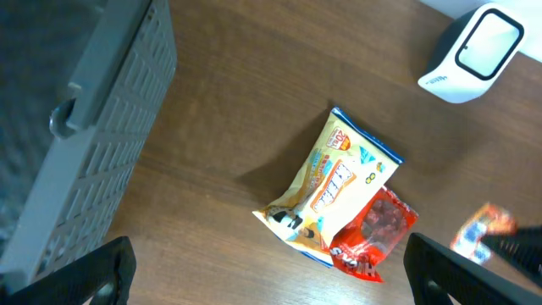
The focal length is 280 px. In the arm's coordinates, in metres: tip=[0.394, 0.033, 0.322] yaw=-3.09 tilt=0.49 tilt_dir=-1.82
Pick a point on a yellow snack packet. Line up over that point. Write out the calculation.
Yellow snack packet: pixel (351, 164)
Where the gripper would land: (237, 177)
Offset right in the picture: about 0.168 m
Offset up in the picture: about 0.021 m
Picture right, in the arm's axes = (cos(yaw), sin(yaw)) = (cos(-3.09), sin(-3.09)) = (-0.999, -0.052)
Picture up, in the arm's axes = (-sin(yaw), cos(yaw)) = (0.052, -0.999)
Move = offset right * picture right + offset up * picture up = 0.168 * (-0.999, -0.052) + 0.021 * (0.052, -0.999) = (-0.167, -0.030) m
New position = tip + move = (0.394, 0.033) + (-0.167, -0.030) = (0.227, 0.003) m
Distance to move = sqrt((-0.167)^2 + (-0.030)^2) = 0.170 m
Lined up already (within 0.02 m)? 0.170 >= 0.02, so no
